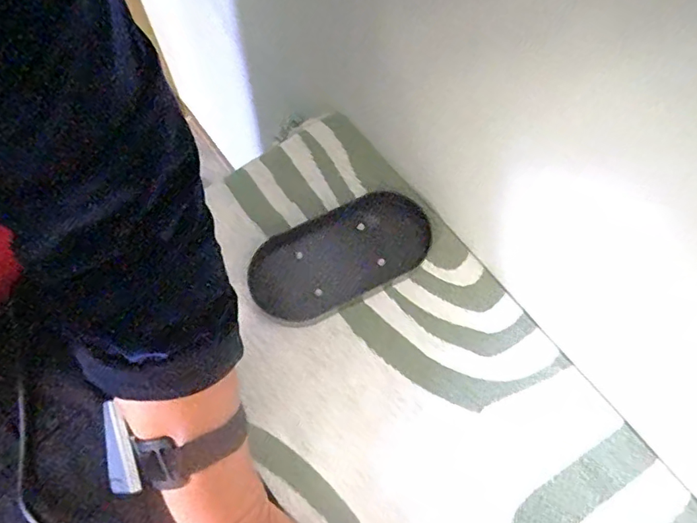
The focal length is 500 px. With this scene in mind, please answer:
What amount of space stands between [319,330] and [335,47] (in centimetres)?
26.3

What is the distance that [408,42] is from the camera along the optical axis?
0.364 m

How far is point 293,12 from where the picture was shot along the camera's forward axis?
492 mm

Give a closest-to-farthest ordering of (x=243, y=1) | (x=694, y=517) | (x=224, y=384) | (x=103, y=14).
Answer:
(x=103, y=14) < (x=224, y=384) < (x=694, y=517) < (x=243, y=1)

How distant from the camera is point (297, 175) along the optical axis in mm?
488

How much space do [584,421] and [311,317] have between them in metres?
0.237

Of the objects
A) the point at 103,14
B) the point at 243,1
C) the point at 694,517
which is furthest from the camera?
the point at 243,1

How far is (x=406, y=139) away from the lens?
1.489 ft

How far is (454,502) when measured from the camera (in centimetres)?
38.8

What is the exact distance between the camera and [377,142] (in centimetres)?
49.6

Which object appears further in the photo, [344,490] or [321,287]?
[321,287]

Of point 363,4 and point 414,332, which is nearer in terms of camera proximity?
point 363,4

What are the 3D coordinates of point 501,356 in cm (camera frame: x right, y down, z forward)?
(13.0, 8.1, 42.5)

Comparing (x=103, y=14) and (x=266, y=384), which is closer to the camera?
(x=103, y=14)

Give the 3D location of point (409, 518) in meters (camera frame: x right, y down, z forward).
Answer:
(0.047, 0.197, 0.383)

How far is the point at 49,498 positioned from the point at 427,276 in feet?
1.147

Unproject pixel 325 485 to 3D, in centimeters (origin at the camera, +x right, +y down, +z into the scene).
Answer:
(-1.8, 17.4, 39.0)

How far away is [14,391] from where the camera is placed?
0.383 metres

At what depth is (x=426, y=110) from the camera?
0.404m

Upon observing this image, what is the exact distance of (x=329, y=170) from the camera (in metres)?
0.490

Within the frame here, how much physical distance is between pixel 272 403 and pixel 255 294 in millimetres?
93

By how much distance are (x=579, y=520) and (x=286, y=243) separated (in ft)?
1.056

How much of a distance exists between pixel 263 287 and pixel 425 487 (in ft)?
0.688
